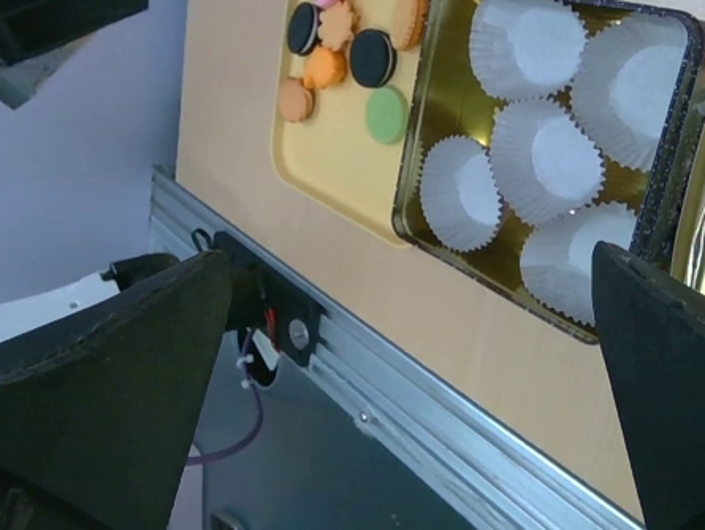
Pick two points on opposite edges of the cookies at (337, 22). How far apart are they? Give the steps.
True span ≈ 3.8 cm
Edges: (334, 50), (340, 2)
Apparent span = √((340 − 334)² + (50 − 2)²) = 48 px
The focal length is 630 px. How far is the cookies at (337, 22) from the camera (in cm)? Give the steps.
Distance = focal length × true span ÷ apparent span = 630 × 3.8 ÷ 48 = 49.9 cm
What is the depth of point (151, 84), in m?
0.801
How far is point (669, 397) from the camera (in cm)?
10.1
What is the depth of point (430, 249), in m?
0.410
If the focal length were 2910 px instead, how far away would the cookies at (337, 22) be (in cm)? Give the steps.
Distance = focal length × true span ÷ apparent span = 2910 × 3.8 ÷ 48 = 230.4 cm
